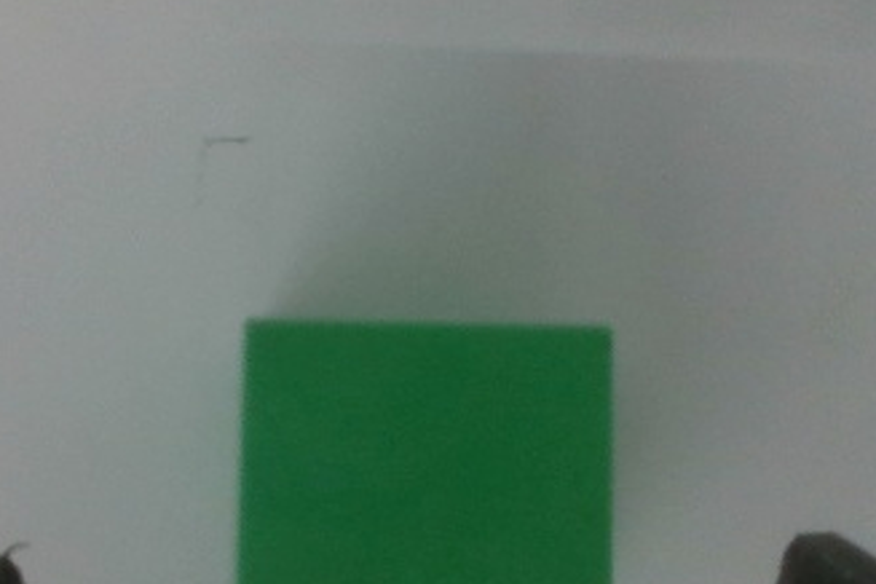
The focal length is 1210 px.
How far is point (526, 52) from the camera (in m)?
0.210
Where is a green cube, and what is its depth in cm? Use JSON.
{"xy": [424, 539], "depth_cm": 15.0}
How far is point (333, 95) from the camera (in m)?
0.208
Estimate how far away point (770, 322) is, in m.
0.209
